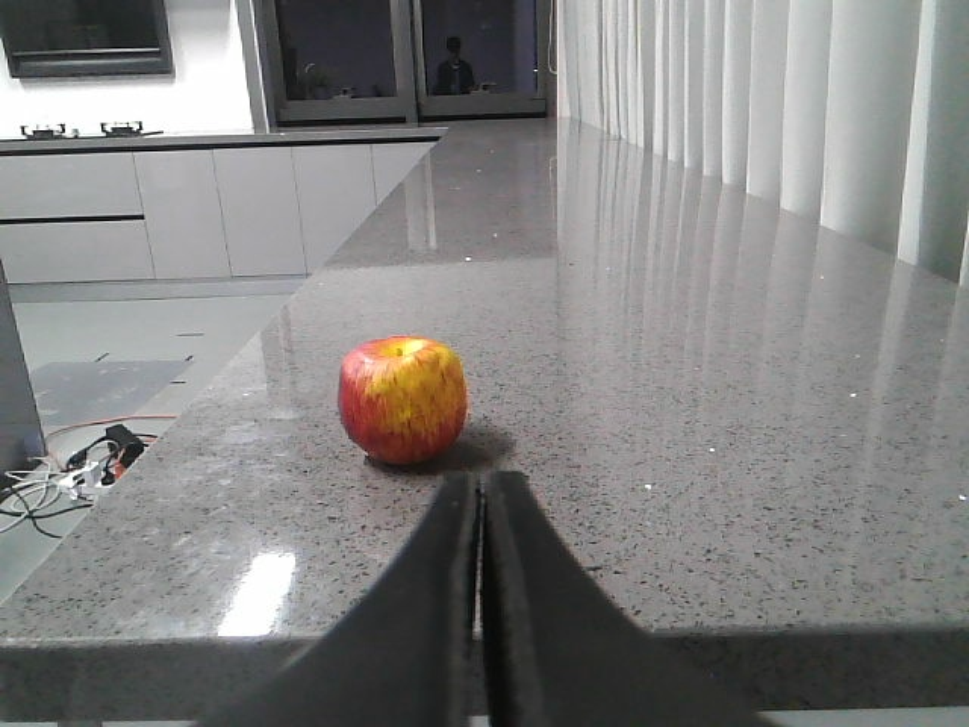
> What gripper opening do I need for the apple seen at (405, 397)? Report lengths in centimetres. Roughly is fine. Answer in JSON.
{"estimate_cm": 7}
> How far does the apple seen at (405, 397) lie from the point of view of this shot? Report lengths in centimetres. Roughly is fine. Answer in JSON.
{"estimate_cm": 39}
